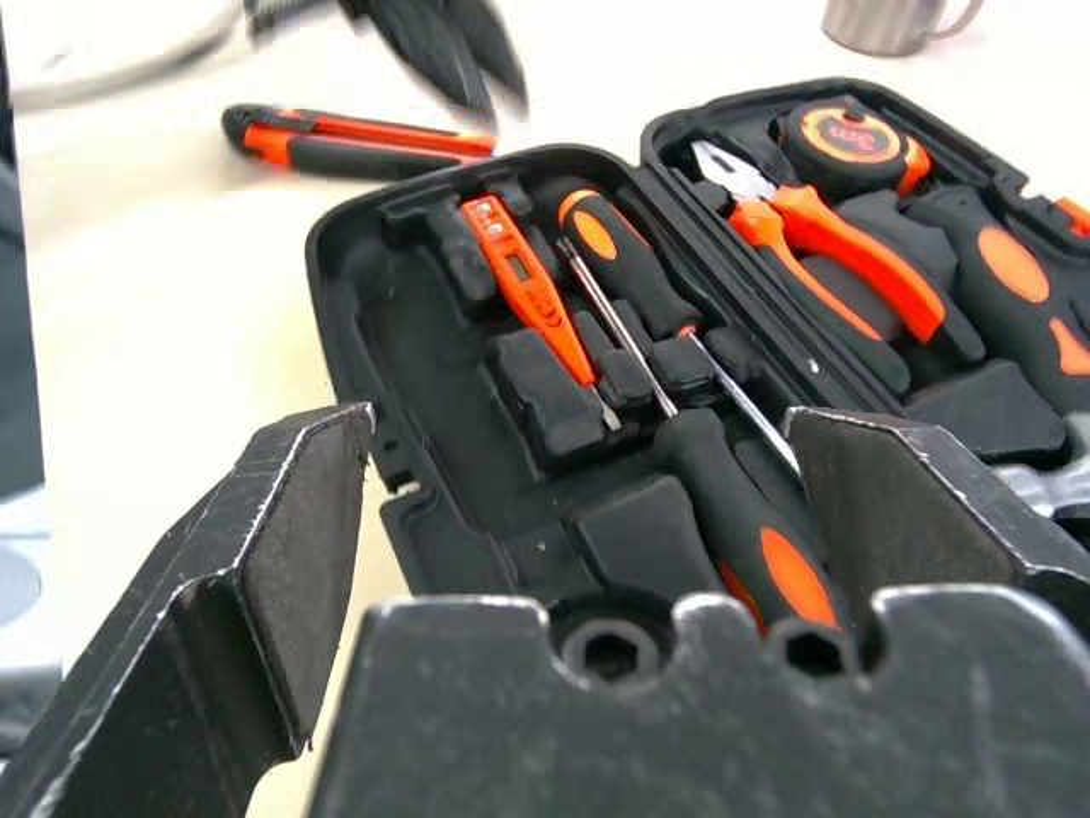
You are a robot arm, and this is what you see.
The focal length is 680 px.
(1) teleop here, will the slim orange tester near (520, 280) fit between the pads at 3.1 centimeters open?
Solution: yes
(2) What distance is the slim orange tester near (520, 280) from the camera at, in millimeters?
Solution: approximately 254 millimeters
